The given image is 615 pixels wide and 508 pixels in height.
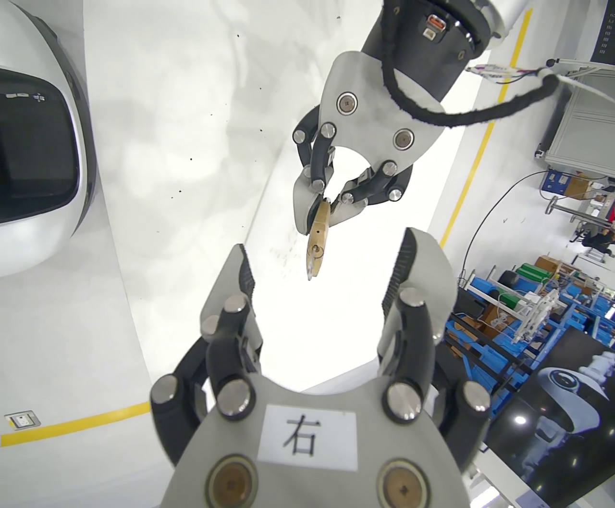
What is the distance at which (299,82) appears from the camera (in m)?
0.278

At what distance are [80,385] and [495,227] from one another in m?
3.874

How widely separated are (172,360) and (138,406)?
59.26 inches

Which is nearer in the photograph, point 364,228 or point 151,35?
point 151,35

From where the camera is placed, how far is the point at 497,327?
104.12 inches

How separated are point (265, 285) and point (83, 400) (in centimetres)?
164.0

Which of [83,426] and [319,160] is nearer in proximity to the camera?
[319,160]

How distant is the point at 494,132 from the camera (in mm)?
1806

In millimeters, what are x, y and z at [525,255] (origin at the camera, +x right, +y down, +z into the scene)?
(3729, 201, 3878)

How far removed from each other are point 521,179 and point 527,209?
83.1cm

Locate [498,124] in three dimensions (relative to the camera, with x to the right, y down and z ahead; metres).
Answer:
(1.501, -0.971, 1.785)

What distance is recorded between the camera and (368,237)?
0.464 meters

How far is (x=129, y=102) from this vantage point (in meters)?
0.212

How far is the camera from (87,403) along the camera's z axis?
3.771 feet

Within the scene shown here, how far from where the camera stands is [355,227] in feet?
1.422

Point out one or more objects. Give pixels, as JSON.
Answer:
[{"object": "key", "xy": [312, 267]}, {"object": "brass lock", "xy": [320, 226]}]

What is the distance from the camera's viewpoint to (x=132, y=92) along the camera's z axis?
210 mm

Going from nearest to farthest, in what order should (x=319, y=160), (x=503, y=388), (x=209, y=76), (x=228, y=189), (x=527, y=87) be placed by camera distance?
(x=319, y=160)
(x=209, y=76)
(x=228, y=189)
(x=527, y=87)
(x=503, y=388)
